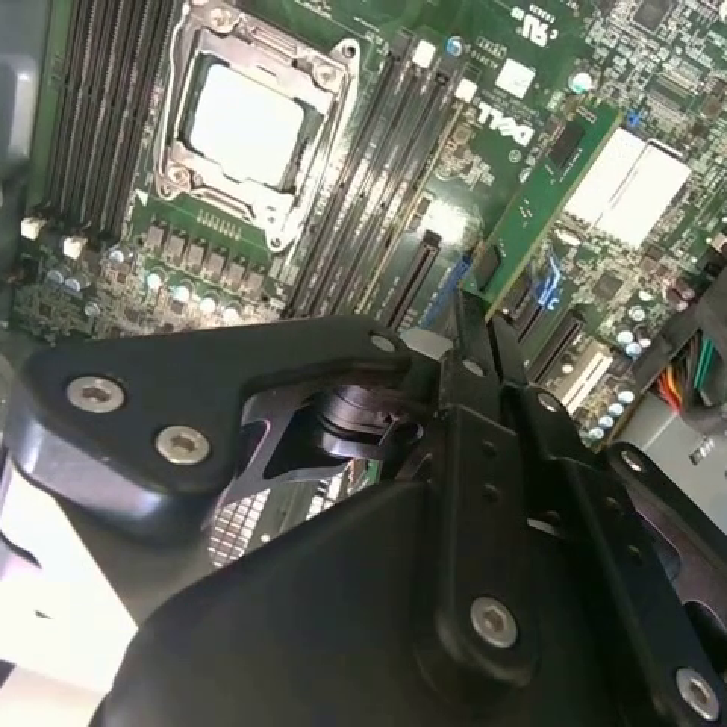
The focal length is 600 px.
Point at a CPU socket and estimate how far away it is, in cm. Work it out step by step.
Position in the image: (259, 105)
Opposite edges: (165, 102), (333, 151)
Apparent size = sqrt((333 - 165)^2 + (151 - 102)^2) = 175 px
Actual size ≈ 7.5 cm
Depth = focal length * actual size / apparent size = 600 * 7.5 / 175 = 25.7 cm
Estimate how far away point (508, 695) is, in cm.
6.3
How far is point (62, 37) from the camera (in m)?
0.252
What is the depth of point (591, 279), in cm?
29.4
